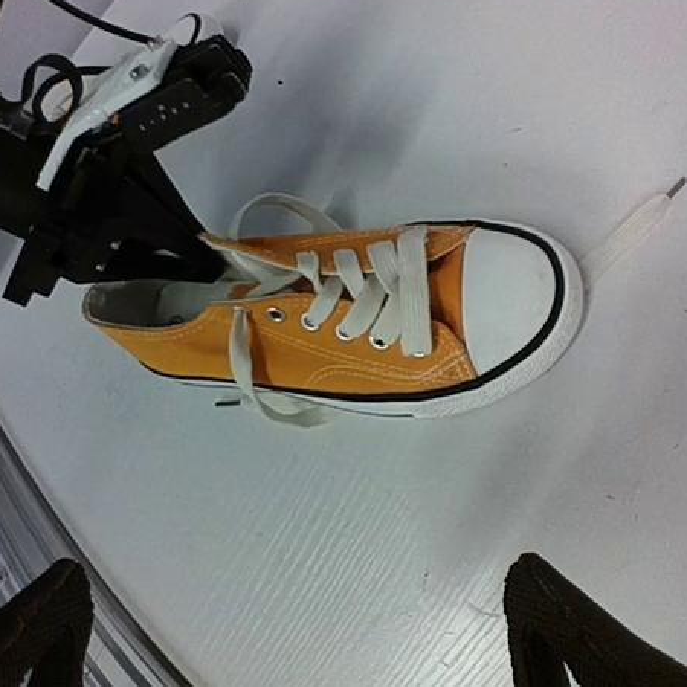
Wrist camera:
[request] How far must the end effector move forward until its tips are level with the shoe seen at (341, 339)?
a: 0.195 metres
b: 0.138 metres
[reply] b
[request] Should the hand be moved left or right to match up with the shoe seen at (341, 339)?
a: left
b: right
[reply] b
